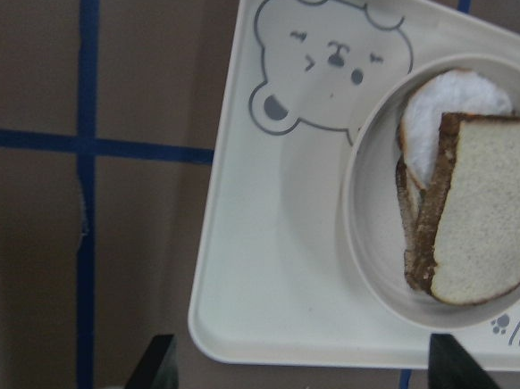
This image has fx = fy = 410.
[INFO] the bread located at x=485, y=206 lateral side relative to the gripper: Right
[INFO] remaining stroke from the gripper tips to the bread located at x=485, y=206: 5 in
